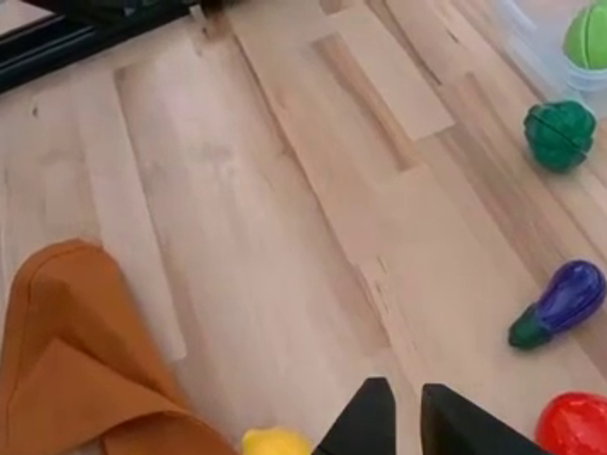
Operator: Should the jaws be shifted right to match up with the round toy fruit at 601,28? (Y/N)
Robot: Y
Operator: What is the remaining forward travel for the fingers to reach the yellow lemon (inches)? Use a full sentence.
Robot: Counting only the direction the gripper points, the yellow lemon is ahead of the jaw tips by 7.1 inches.
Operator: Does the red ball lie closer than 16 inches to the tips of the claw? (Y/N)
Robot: Y
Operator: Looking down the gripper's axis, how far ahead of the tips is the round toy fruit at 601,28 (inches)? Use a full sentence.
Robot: The approach-axis offset between the TCP and the round toy fruit at 601,28 is 15.3 inches.
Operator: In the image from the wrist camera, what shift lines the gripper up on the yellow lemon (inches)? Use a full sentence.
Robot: In its own frame, the gripper should go toward the yellow lemon by 2.0 inches left and 5.4 inches down.
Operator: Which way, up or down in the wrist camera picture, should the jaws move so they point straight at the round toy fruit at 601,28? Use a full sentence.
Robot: Seen from the hand camera, aiming at the round toy fruit at 601,28 calls for a shift up.
